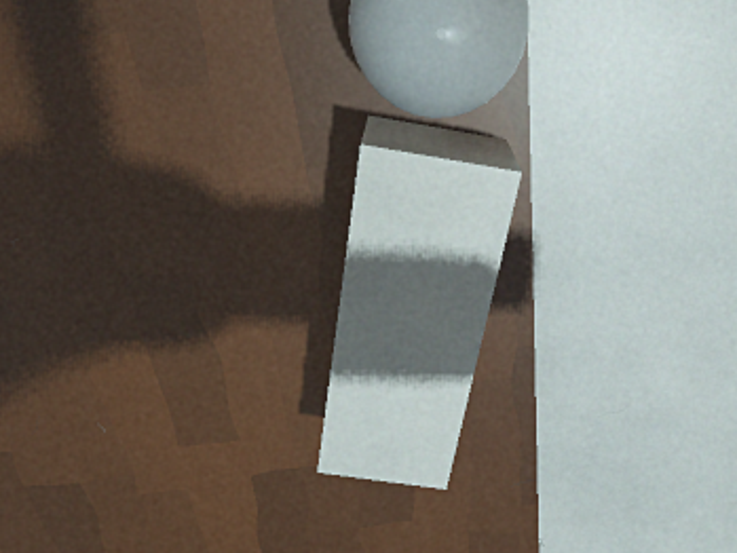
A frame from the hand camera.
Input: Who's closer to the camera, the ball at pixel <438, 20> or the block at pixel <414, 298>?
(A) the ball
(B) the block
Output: A
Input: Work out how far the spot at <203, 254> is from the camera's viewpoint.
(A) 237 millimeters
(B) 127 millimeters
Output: A
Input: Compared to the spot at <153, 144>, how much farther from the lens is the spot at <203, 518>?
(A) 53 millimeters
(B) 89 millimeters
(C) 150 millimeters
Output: A
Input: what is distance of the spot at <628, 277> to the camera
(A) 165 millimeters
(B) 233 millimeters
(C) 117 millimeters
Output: B
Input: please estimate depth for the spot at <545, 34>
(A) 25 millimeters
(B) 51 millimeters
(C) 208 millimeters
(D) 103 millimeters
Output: C
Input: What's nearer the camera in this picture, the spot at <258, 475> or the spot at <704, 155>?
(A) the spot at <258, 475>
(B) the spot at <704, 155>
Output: B
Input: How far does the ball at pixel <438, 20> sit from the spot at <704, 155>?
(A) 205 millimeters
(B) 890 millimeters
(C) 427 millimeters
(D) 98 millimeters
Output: D
